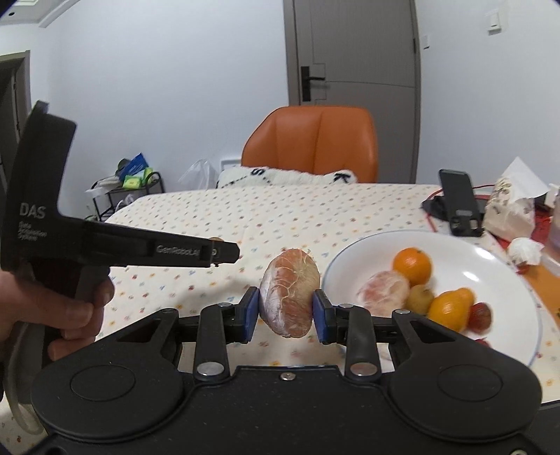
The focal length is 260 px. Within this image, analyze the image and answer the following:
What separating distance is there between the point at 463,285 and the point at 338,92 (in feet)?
5.181

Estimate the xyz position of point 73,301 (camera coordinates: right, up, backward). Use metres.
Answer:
(-0.124, -0.041, -0.109)

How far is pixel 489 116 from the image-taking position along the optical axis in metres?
0.775

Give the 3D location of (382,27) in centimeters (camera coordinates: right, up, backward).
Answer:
(60.9, 132.0, -122.9)

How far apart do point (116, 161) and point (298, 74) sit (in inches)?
62.30

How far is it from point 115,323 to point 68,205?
2766mm

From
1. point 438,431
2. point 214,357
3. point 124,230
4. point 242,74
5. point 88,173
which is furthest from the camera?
point 88,173

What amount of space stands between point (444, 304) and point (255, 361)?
15.7cm

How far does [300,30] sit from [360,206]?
4.922 feet

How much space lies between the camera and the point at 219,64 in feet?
4.698

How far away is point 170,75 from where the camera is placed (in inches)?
57.51

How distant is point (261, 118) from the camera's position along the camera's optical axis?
1608 mm

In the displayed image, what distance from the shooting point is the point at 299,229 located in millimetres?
374

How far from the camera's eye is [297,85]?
148.1cm

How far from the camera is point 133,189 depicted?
1655 millimetres

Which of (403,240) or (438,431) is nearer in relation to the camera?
(438,431)

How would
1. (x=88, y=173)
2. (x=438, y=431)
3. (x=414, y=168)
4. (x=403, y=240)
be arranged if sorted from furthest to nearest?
(x=88, y=173)
(x=414, y=168)
(x=403, y=240)
(x=438, y=431)

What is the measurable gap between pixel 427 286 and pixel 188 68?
186.7 cm

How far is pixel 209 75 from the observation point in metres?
1.469

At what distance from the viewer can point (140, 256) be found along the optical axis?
0.397ft

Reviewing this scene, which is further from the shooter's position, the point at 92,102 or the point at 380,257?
the point at 92,102

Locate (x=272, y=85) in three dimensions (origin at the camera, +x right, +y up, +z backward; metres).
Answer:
(-0.104, 0.934, -1.500)

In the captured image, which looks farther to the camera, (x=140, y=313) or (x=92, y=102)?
(x=92, y=102)
